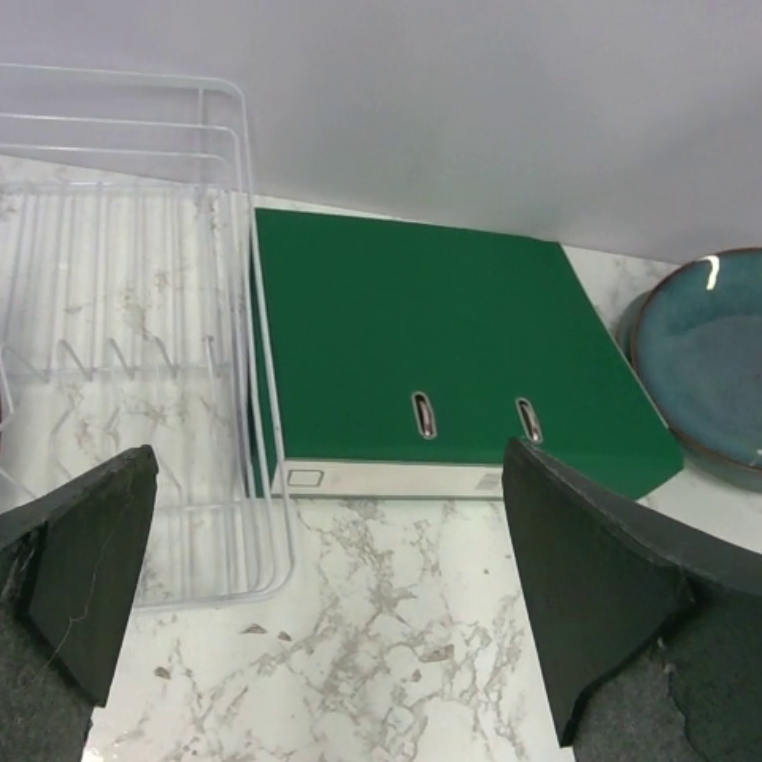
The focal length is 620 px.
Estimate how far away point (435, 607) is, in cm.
44.0
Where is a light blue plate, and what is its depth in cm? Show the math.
Position in the image: (729, 342)
Endpoints: (726, 253), (726, 480)
Size in the image = 480 - 253 = 227 px
True size ~ 20.5 cm
Distance = focal length * true size / size in the image = 620 * 20.5 / 227 = 56.0 cm
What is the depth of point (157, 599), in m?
0.41
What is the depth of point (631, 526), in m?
0.09
